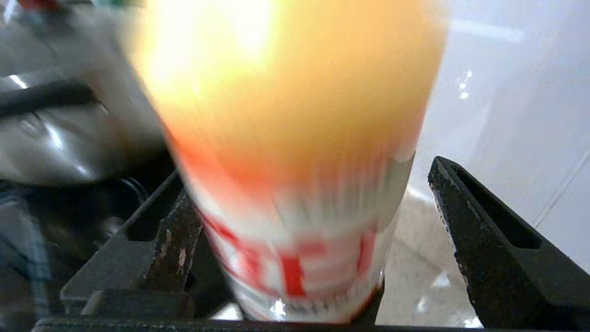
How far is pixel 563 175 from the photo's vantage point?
166 millimetres

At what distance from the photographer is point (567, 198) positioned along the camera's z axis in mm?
167

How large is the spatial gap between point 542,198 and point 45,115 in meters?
0.36

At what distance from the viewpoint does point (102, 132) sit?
0.27 metres

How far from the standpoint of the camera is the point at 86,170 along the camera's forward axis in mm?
281

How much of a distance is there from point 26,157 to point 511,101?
0.37 m

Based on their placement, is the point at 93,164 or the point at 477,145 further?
the point at 93,164

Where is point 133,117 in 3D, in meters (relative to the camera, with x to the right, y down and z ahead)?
(-0.152, -0.050, 0.278)

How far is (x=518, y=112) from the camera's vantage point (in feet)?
0.56

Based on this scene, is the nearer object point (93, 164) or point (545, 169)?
point (545, 169)

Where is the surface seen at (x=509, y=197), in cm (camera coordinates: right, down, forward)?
(13.7, 1.7, 19.0)

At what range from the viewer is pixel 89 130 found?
26.1cm

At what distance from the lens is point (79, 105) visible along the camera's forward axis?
0.25 meters

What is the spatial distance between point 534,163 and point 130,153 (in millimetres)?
325

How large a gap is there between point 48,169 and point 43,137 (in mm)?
35

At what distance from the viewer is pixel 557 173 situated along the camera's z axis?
0.17 m

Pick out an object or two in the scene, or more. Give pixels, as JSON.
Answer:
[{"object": "bottle", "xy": [295, 161]}]
